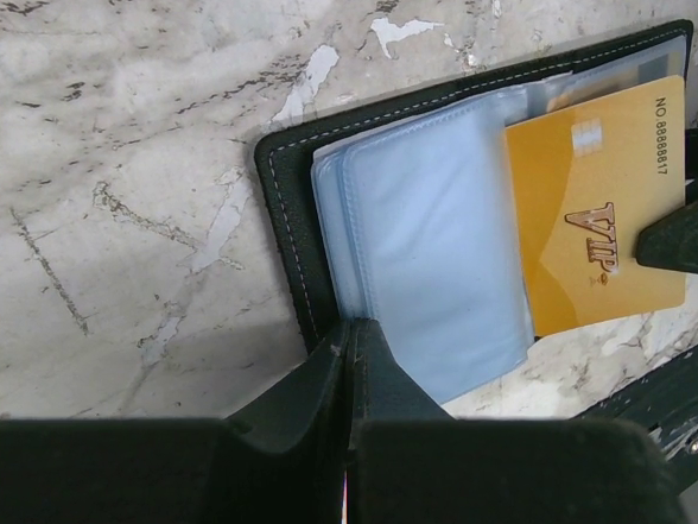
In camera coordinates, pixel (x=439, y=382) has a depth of 16.7 cm.
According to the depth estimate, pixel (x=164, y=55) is 11.0 cm from the camera.
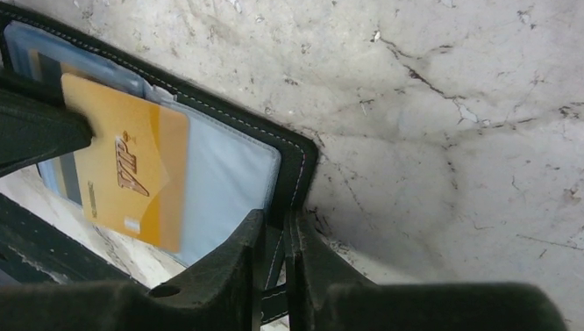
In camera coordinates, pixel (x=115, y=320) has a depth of 3.2 cm.
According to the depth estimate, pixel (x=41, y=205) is 26.2 cm from the camera.
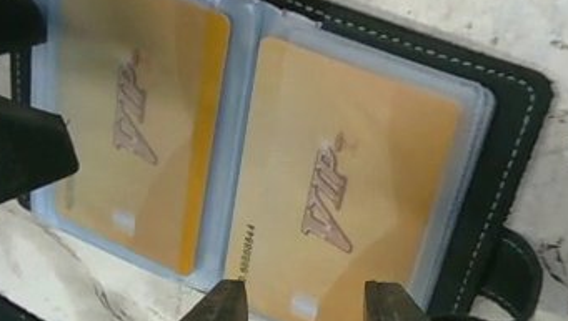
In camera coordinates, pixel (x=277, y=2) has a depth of 18.5 cm.
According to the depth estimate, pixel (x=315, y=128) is 18.6 cm from the camera.
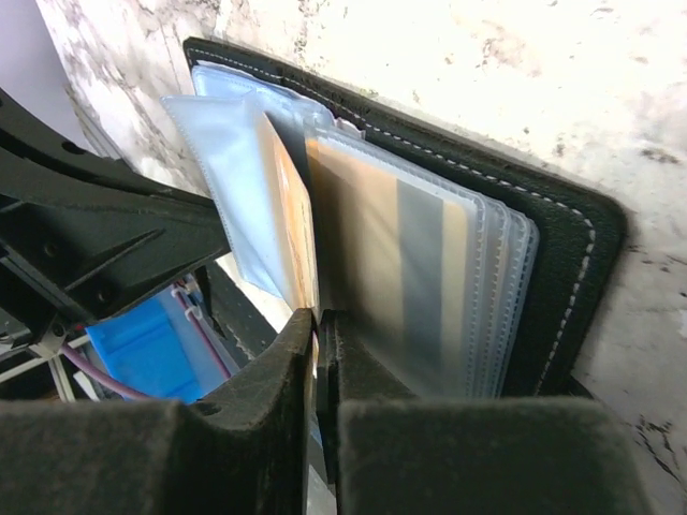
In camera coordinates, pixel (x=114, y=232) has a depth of 19.3 cm.
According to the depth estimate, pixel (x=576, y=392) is 9.5 cm from the camera.
